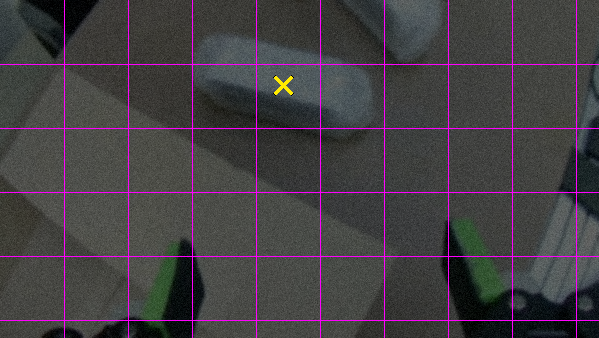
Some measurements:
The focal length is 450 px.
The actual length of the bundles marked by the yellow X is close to one hundred seventy-seven millimetres.
